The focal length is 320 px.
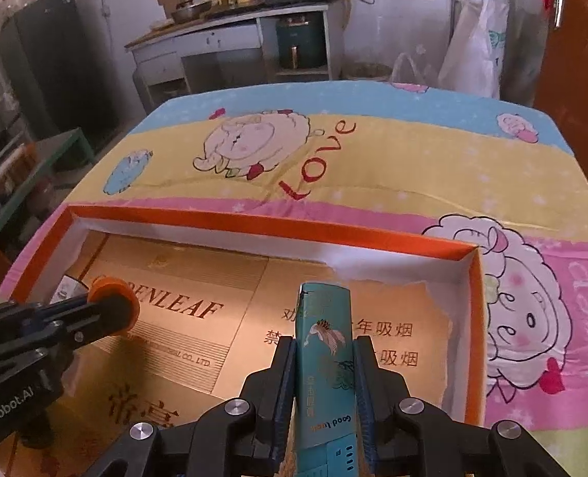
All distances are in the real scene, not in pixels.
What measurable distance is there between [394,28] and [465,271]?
1.863 metres

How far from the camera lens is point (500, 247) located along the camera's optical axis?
0.168 meters

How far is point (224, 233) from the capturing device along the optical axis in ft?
0.596

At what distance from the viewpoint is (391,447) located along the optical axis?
6.2 centimetres

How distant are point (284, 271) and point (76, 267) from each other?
0.586ft

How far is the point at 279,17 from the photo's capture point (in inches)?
51.14

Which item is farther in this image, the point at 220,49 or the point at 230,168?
the point at 220,49

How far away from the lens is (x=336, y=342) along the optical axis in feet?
0.376

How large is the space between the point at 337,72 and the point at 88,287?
63.71 inches

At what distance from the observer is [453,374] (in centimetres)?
11.6

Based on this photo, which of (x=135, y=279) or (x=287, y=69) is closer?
(x=135, y=279)

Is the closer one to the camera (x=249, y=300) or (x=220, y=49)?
(x=249, y=300)

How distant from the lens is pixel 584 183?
19.2 cm

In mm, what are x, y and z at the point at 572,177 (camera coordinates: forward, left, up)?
(199, -246, 62)

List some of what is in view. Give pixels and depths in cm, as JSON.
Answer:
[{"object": "kitchen counter", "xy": [240, 20], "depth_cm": 125.1}, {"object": "teal lighter", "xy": [325, 375], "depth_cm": 10.7}, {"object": "cloth-covered table", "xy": [385, 159], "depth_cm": 23.8}]

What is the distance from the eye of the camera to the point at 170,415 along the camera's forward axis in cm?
12.9

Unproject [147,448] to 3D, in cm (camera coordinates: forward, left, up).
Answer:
(5.6, 3.6, -4.7)

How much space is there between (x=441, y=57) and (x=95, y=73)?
8.477ft
